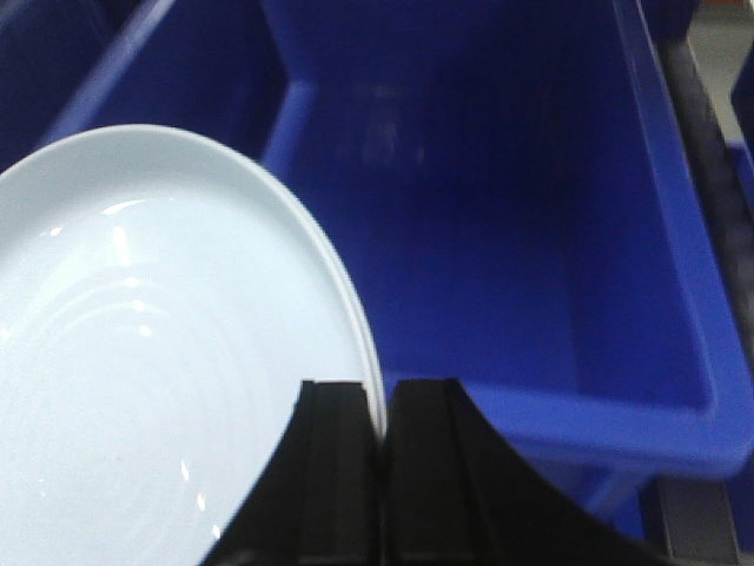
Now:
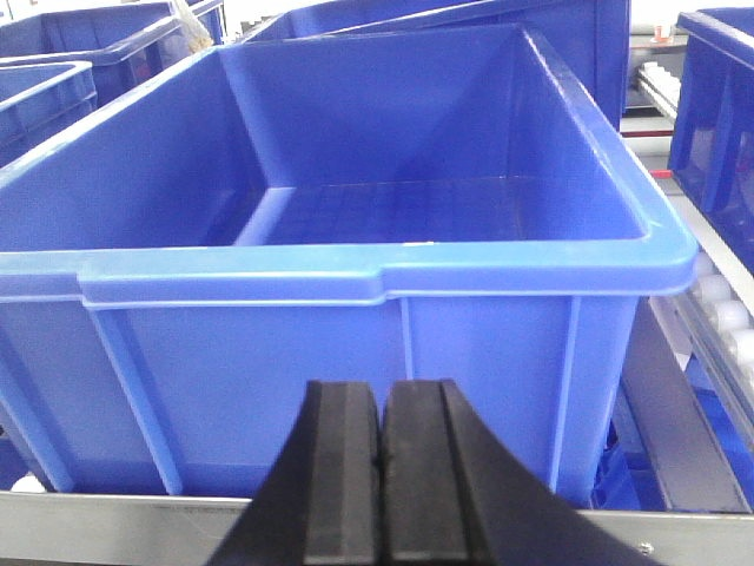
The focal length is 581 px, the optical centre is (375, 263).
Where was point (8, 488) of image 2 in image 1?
hidden
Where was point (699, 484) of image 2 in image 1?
[695, 528]
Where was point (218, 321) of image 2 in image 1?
hidden
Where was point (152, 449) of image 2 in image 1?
hidden
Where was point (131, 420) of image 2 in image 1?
hidden
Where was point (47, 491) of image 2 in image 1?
hidden
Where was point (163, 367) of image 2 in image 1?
hidden
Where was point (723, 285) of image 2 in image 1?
out of view
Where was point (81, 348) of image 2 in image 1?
hidden
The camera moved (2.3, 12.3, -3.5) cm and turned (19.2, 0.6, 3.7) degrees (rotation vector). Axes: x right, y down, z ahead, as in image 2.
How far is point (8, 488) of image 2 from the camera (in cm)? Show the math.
Same point in image 1: hidden, so can't triangulate
Depth by eye ≈ 33.9 cm
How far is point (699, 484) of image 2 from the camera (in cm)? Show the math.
Same point in image 1: (695, 528)
Lens distortion: small
Without the rotation = (695, 528) rotated by (-19.2, -0.6, -3.7) degrees = (793, 785)
Parallax in y = 785 − 484 = 301 px
Pixels from centre = 785 − 263 = 522 px
Depth = (focal length × move down − pixels from centre × move ahead) ÷ parallax = (581 × 12.3 − 522 × (-3.5)) ÷ 301 = (7146.3 − (-1827)) ÷ 301 = 8973.3 ÷ 301 = 29.8 cm
